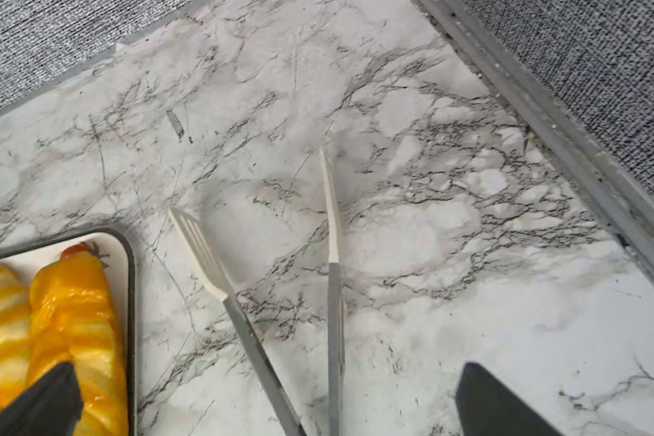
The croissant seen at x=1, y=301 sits 37.5 cm from the gripper's fingertips.
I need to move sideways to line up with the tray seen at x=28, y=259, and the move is 26.4 cm to the left.
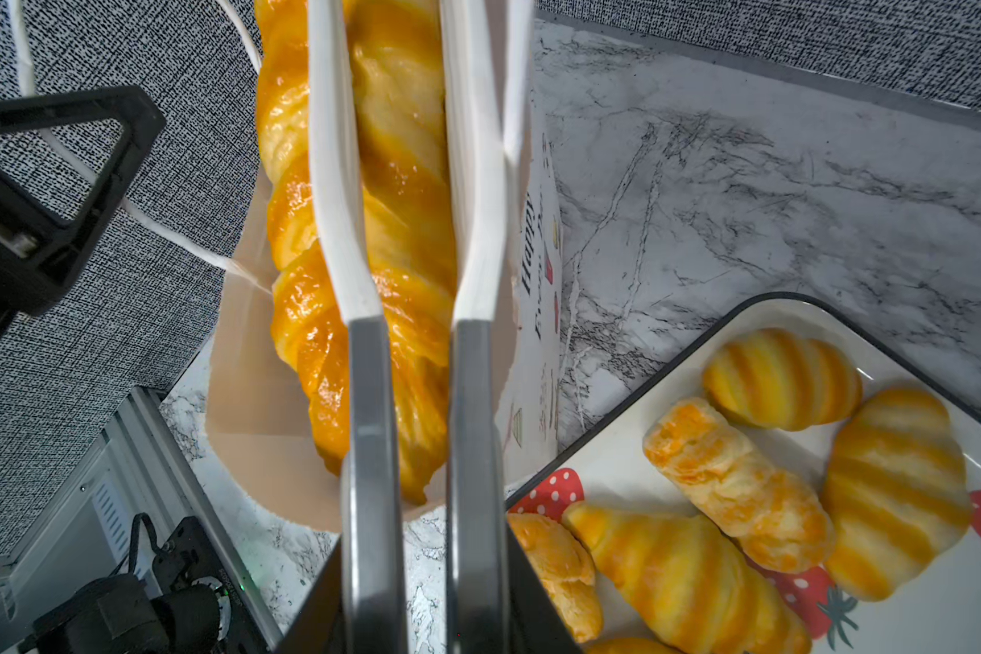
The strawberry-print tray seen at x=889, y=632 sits 35.3 cm from the gripper's fingertips.
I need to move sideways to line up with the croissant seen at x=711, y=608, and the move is 17.0 cm to the right.
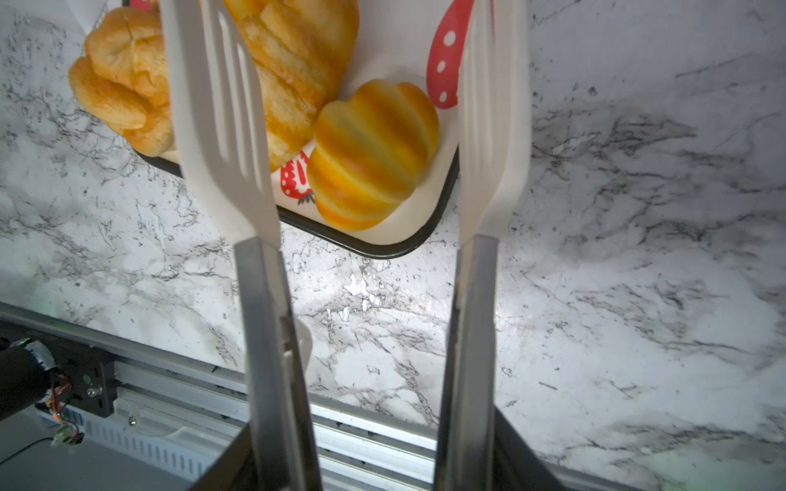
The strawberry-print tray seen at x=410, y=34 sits 18.7 cm from the gripper's fingertips.
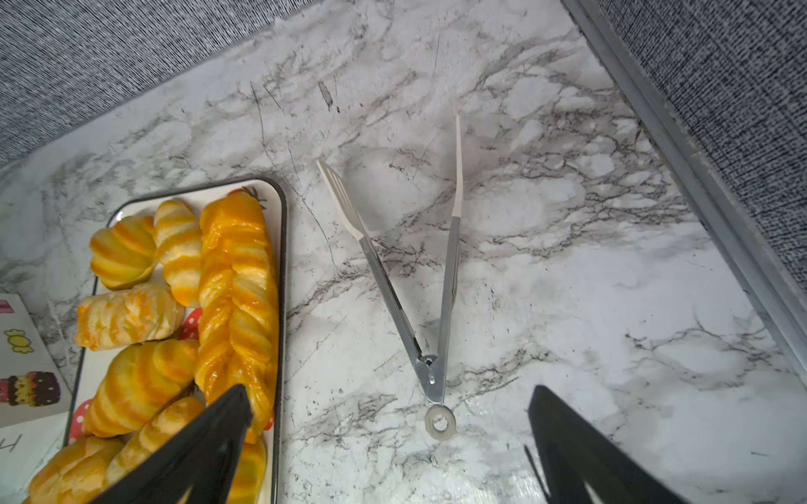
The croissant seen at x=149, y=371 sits 32.1 cm from the gripper's fingertips.
